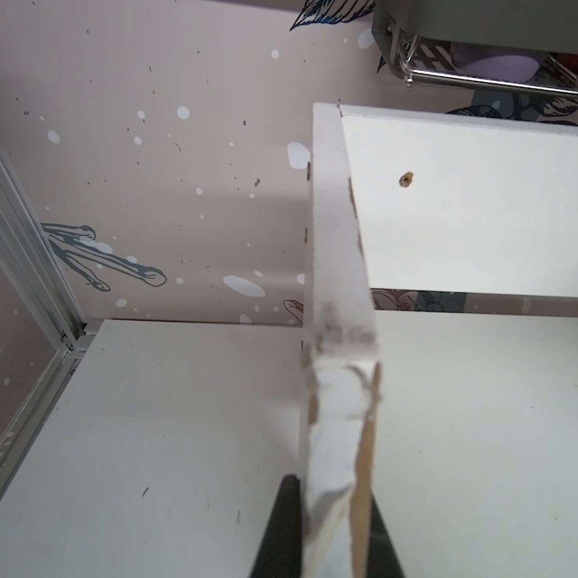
In the wrist camera view, aligning the jaws with the chipped white board at (534, 209) takes a move of 9 cm right and 5 cm up.
From the viewpoint of this photo, the chipped white board at (534, 209) is 16 cm away.
